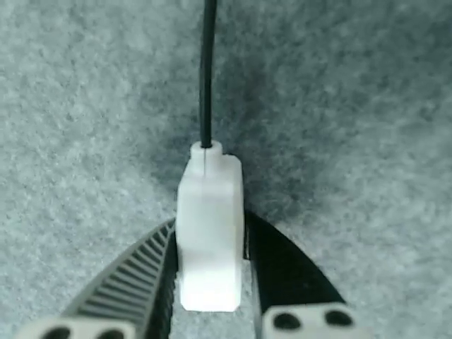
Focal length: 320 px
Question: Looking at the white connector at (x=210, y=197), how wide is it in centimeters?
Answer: Around 2 cm.

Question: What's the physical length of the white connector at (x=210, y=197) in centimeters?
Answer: Around 6 cm.

